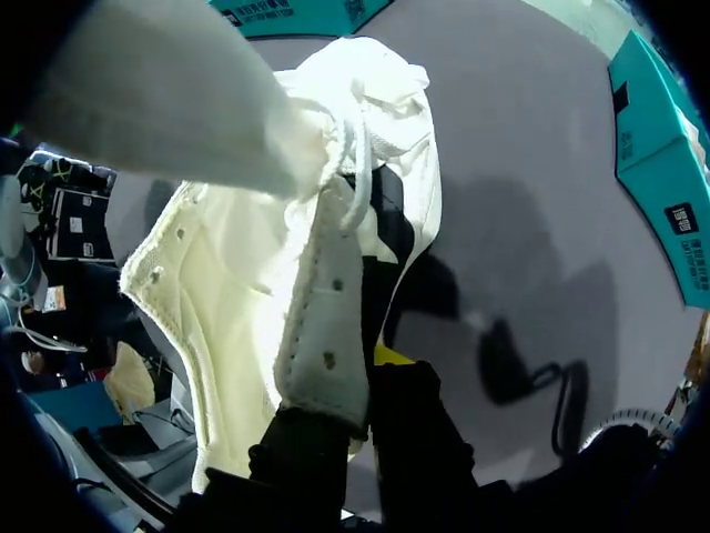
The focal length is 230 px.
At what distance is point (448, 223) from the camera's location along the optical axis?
19.6 cm

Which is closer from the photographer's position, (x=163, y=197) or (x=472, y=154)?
(x=472, y=154)

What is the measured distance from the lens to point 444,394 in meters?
0.188

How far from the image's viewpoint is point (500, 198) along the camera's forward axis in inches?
7.25

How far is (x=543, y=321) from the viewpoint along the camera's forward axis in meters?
0.168

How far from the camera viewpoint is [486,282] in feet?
0.608

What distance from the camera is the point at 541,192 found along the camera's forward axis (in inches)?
6.81

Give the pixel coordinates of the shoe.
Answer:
(244, 268)

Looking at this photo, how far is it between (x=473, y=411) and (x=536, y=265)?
156 millimetres

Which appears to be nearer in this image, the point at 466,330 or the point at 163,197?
the point at 466,330

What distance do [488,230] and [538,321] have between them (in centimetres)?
10.3

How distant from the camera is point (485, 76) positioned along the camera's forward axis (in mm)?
185

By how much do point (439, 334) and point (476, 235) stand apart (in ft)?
0.306

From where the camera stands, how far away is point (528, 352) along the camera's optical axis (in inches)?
6.70

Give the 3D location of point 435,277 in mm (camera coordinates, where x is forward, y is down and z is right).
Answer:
(197, 19, 65)

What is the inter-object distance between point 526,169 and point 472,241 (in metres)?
0.098

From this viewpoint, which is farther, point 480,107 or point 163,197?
point 163,197

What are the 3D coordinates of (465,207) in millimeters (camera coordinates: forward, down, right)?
(193, -43, 94)
